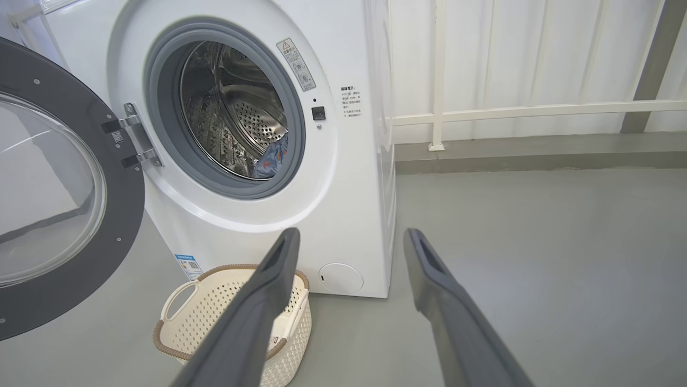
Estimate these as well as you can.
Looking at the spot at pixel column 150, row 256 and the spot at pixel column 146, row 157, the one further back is the spot at pixel column 150, row 256.
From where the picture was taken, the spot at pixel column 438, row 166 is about 1.139 metres away.
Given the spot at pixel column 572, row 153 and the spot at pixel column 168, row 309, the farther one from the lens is the spot at pixel column 572, row 153.
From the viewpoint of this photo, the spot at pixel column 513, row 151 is 1.085 metres away.
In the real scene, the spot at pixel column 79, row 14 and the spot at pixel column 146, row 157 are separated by 0.255 metres, point to point.
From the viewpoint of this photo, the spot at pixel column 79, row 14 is 0.408 metres away.
